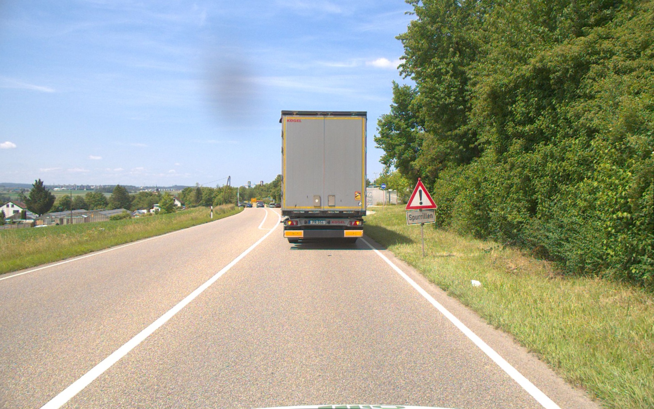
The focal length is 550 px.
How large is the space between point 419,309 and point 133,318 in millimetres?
3766

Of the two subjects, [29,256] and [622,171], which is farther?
[29,256]

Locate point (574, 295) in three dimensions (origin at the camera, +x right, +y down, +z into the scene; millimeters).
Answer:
(3550, 1314, 8056)

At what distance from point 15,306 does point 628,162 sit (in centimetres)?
986

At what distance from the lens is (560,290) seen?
8.68 m

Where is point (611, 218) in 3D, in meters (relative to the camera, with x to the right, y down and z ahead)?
(4.78, 0.28, 9.40)

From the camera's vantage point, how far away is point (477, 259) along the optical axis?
516 inches

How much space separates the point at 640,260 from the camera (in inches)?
344

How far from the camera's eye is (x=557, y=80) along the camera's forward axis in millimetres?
12226

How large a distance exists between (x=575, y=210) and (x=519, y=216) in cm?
306

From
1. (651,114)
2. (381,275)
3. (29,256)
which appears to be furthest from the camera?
(29,256)

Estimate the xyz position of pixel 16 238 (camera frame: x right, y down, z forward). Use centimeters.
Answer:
(-999, 112, 1738)

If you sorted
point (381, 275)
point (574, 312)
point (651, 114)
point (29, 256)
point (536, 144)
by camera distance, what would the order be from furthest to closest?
point (29, 256) → point (536, 144) → point (381, 275) → point (651, 114) → point (574, 312)

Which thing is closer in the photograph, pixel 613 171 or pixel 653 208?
pixel 653 208

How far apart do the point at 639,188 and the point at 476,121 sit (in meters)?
14.4

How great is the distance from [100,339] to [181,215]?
3644 centimetres

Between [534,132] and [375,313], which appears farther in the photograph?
[534,132]

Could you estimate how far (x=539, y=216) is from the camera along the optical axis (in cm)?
1366

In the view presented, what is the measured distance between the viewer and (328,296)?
8.51m

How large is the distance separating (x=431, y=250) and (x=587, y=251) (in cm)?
560

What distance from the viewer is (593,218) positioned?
1014 cm

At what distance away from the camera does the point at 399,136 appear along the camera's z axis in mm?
44418

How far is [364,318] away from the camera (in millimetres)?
6964
